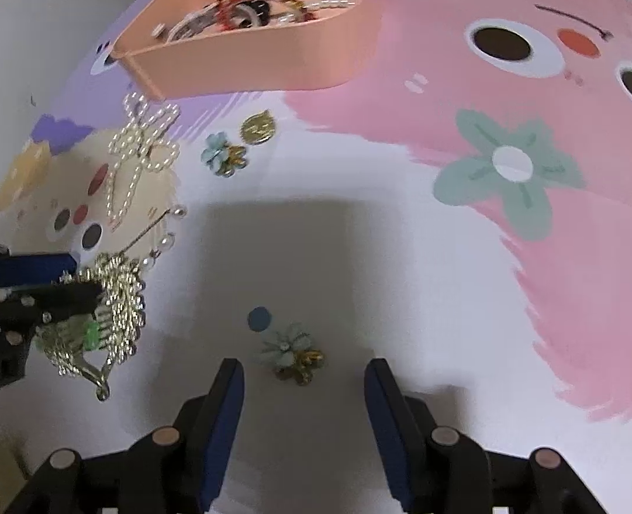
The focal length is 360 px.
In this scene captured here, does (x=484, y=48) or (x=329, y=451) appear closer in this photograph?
(x=329, y=451)

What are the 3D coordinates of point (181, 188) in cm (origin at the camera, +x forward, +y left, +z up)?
(18.3, 7.3, 3.8)

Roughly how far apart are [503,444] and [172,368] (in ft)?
0.463

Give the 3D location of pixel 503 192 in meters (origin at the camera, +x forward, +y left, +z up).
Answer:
(0.143, -0.084, 0.029)

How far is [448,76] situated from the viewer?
174 millimetres

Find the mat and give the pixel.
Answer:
(536, 164)

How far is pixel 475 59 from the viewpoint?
17.6 cm

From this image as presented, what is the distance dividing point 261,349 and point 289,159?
0.303 feet

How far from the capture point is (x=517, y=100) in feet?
0.523

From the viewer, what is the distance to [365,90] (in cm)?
18.1

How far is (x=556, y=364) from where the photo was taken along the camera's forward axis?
11.1 cm

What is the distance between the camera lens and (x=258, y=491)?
11.8 centimetres

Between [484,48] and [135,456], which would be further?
[484,48]

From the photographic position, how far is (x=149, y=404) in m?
0.141

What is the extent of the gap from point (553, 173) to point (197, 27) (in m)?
0.243

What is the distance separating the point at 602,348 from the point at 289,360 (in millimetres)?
131

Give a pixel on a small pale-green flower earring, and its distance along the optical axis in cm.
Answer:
(293, 351), 13.7 cm

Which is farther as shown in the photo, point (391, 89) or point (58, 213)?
point (58, 213)

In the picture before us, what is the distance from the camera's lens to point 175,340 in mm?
150
